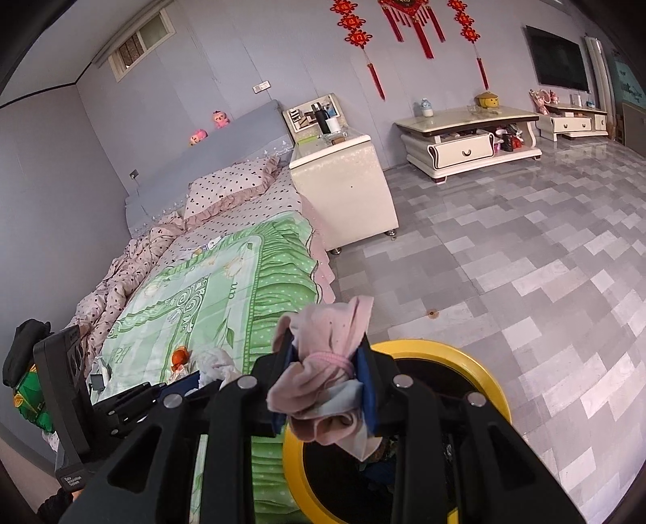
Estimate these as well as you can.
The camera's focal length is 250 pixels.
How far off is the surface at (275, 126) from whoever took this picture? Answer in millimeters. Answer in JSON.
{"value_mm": 1740}
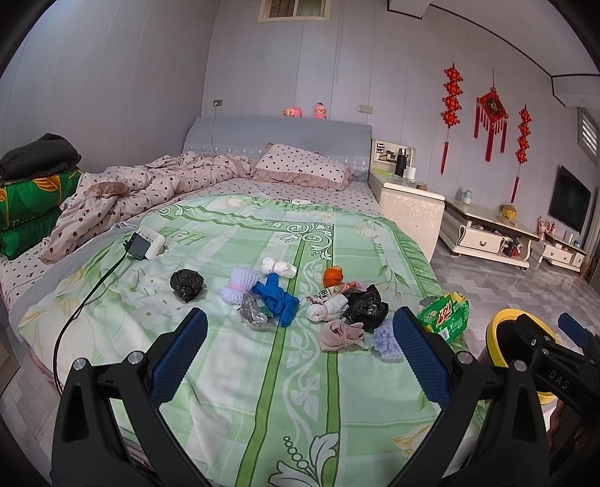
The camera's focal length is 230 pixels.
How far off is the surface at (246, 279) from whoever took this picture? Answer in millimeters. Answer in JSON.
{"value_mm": 434}
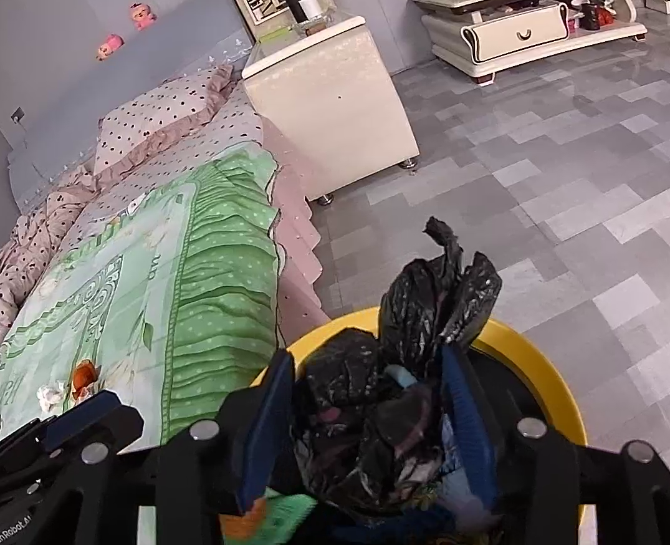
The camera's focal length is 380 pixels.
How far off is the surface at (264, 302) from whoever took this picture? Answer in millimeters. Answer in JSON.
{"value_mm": 526}
